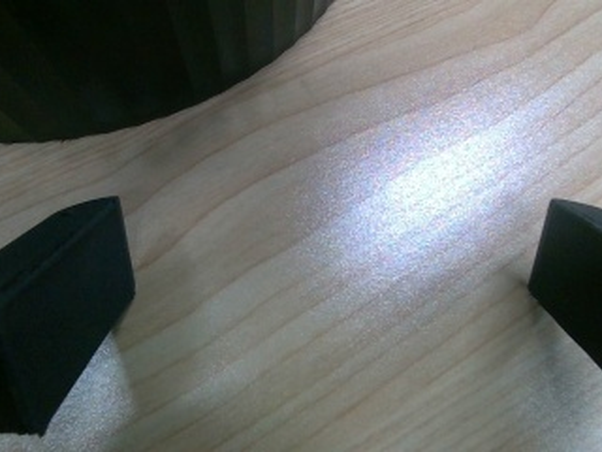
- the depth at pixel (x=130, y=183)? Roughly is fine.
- roughly 11 centimetres
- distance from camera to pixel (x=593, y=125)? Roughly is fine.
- roughly 11 centimetres
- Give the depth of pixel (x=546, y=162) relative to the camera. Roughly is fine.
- roughly 11 centimetres
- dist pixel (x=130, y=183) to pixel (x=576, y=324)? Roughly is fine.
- roughly 10 centimetres
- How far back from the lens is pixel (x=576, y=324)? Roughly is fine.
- roughly 8 centimetres
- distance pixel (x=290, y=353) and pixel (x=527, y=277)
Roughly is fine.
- roughly 6 centimetres
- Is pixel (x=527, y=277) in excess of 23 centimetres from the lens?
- no
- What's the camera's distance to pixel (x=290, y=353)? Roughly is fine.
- roughly 9 centimetres
